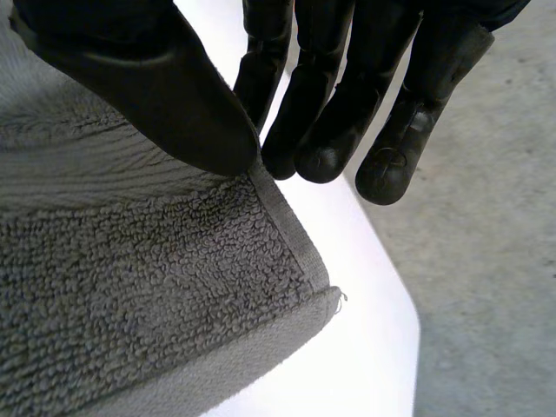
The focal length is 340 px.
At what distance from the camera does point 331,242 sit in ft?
1.43

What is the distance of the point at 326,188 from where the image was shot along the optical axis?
0.50m

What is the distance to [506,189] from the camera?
0.49 meters

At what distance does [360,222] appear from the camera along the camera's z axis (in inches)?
21.86

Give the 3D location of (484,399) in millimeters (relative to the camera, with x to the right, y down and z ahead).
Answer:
(371, 343, 600)

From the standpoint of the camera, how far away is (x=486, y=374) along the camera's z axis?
0.59 meters

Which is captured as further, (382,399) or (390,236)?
(390,236)

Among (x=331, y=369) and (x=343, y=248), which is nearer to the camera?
(x=331, y=369)

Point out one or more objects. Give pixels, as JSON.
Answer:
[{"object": "towel", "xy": [131, 287]}]

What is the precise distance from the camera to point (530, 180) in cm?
47.7

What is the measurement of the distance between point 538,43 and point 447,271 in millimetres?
345

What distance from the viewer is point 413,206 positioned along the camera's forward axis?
1.822 ft

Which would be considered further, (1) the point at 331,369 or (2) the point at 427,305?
(2) the point at 427,305

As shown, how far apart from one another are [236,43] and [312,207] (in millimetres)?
253

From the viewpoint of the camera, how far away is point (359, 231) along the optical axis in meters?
0.54

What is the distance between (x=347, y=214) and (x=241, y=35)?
1.020ft

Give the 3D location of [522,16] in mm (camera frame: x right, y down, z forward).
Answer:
(313, -238, 429)

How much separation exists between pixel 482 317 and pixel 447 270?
0.10 m
